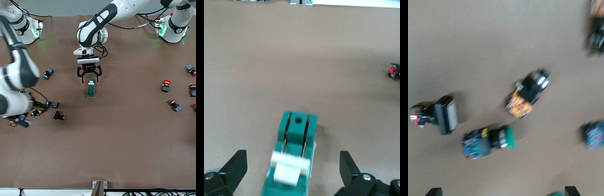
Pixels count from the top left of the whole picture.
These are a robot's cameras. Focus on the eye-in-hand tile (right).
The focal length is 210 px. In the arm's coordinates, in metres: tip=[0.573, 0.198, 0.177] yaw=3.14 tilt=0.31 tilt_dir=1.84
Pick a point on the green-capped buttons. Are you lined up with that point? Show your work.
Green-capped buttons: pixel (487, 140)
Where the gripper would land: (499, 107)
Error right in the picture ≈ -0.021 m
Error up in the picture ≈ -0.044 m
Picture right, in the arm's axes = (cos(yaw), sin(yaw)) = (cos(3.14), sin(3.14)) = (-1.000, 0.002)
Picture up, in the arm's axes = (-sin(yaw), cos(yaw)) = (-0.002, -1.000)
Move = error right * picture right + error up * picture up = -0.021 * (-1.000, 0.002) + (-0.044) * (-0.002, -1.000) = (0.021, 0.044) m
New position = tip + move = (0.573, 0.198) + (0.021, 0.044) = (0.594, 0.242) m
Distance to move = sqrt(0.021^2 + 0.044^2) = 0.049 m
Lined up (within 0.02 m)? 0.049 >= 0.02, so no
